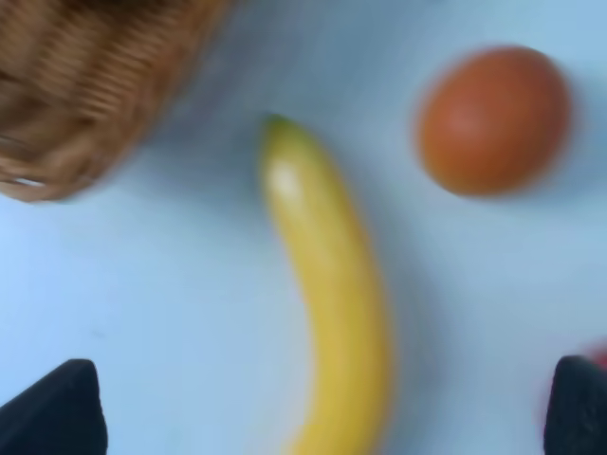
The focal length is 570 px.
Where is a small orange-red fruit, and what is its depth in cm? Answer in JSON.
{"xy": [492, 118], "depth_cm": 22.0}
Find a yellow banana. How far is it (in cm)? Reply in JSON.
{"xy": [327, 285], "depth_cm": 24.4}
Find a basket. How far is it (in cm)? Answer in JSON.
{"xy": [86, 85], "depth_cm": 27.0}
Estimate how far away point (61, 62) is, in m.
0.271
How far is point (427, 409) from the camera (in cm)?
27.4
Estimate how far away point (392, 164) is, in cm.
27.5
